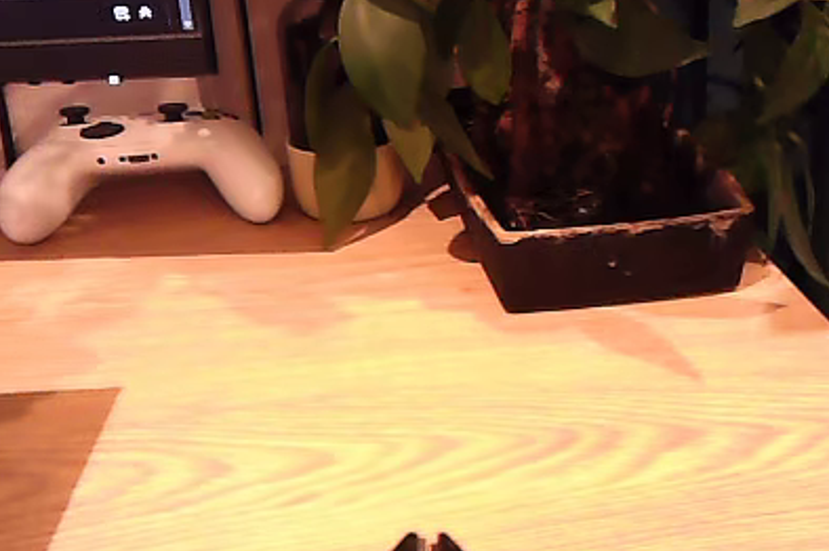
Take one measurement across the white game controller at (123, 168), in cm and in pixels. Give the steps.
Actual span ≈ 14.8 cm
Opposite edges: (2, 179), (270, 155)
Span in pixels = √((270 − 2)² + (179 − 155)²) = 269 px
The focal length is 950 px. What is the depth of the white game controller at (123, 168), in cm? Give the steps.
Depth = focal length × actual span ÷ span in pixels = 950 × 14.8 ÷ 269 = 52.3 cm
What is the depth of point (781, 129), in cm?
42.8
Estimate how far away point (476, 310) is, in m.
0.453
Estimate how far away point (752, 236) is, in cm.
44.4
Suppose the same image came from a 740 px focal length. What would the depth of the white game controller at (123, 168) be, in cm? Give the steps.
Depth = focal length × actual span ÷ span in pixels = 740 × 14.8 ÷ 269 = 40.7 cm
